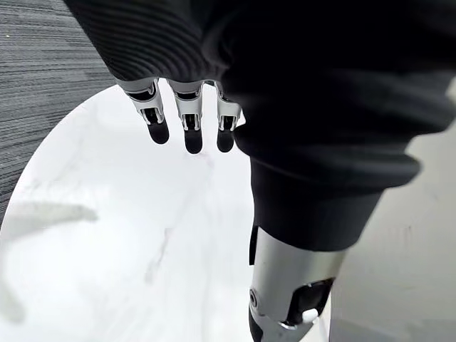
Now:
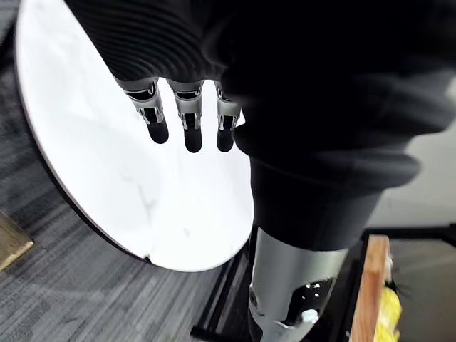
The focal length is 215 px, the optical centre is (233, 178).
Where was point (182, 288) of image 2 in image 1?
out of view
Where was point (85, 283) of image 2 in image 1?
out of view
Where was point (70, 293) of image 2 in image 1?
out of view
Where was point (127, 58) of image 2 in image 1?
on the gripper
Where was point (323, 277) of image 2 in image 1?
on the gripper
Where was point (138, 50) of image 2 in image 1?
on the gripper
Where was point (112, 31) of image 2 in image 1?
on the gripper
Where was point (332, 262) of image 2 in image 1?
on the gripper
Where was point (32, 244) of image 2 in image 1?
out of view
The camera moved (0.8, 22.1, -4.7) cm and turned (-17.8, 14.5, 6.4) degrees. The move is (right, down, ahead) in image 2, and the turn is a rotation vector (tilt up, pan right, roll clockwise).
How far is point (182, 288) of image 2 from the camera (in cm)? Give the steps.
Match in image 1: out of view, so can't triangulate
Estimated depth ≈ 89.0 cm
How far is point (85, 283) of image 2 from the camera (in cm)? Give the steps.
Match in image 1: out of view, so can't triangulate
Estimated depth ≈ 61.9 cm
